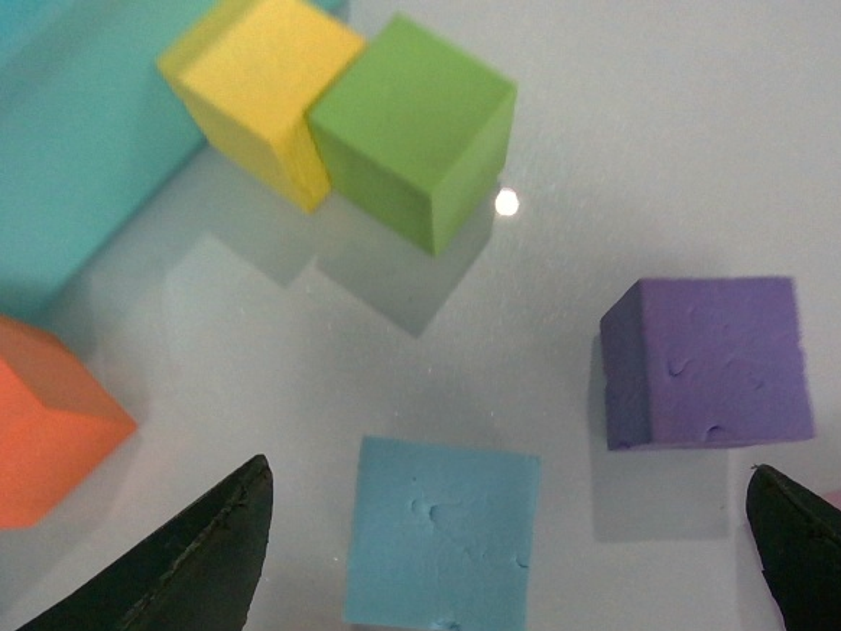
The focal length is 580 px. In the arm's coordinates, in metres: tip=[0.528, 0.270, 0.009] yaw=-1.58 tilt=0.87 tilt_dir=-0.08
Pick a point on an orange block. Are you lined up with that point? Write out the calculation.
Orange block: pixel (62, 422)
Spot straight below the gripper: (468, 512)
Error right in the image ≈ -0.136 m
Error up in the image ≈ 0.028 m
Image right, in the arm's axes = (cos(yaw), sin(yaw)) = (cos(-1.58), sin(-1.58)) = (-0.009, -1.000)
Image up, in the arm's axes = (-sin(yaw), cos(yaw)) = (1.000, -0.009)
Move = error right * image right + error up * image up = -0.136 * (-0.009, -1.000) + 0.028 * (1.000, -0.009) = (0.029, 0.136) m
Target = tip + move = (0.528, 0.270) + (0.029, 0.136) = (0.557, 0.406) m
Length of the move = sqrt(0.029^2 + 0.136^2) = 0.139 m
Lined up (within 0.02 m)? 0.139 >= 0.02, so no
